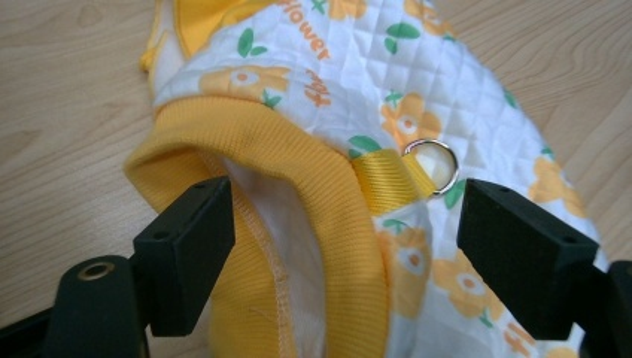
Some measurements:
Comparing the spot at pixel (327, 66) with the yellow ribbed hem near (321, 194), the nearer to the camera is the yellow ribbed hem near (321, 194).
In the comparison between the spot at pixel (546, 333) and the spot at pixel (601, 88), the closer to the camera is the spot at pixel (546, 333).
The Euclidean distance from the spot at pixel (601, 88) to the yellow ribbed hem near (321, 194) measures 20.1 cm.
distance from the spot at pixel (237, 76) to the spot at pixel (546, 333) is roughly 10.9 cm
In this image, the spot at pixel (540, 55) is behind the spot at pixel (382, 100) by roughly 4.8 cm.
The spot at pixel (532, 118) appears at a camera distance of 17.5 cm.
The spot at pixel (237, 76) appears at a camera distance of 11.0 cm.
